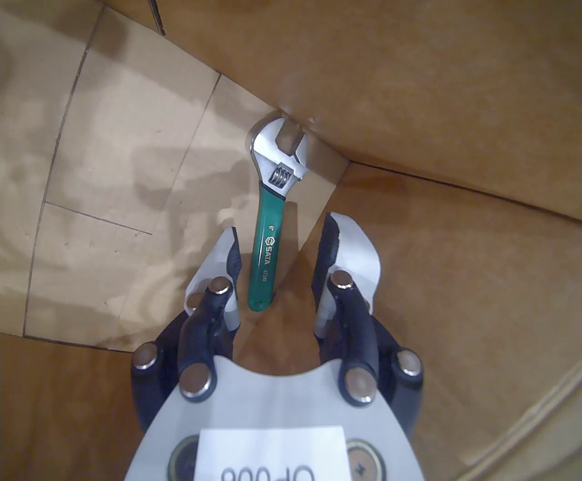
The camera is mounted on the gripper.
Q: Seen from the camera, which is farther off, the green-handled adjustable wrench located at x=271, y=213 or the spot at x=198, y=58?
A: the green-handled adjustable wrench located at x=271, y=213
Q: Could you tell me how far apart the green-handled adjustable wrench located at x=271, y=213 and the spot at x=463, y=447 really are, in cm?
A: 14.9 centimetres
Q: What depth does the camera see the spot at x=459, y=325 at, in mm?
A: 81 millimetres
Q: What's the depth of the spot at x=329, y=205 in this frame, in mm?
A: 175 millimetres
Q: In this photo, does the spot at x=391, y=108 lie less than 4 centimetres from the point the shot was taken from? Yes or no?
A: no
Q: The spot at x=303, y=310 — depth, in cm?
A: 16.4 centimetres
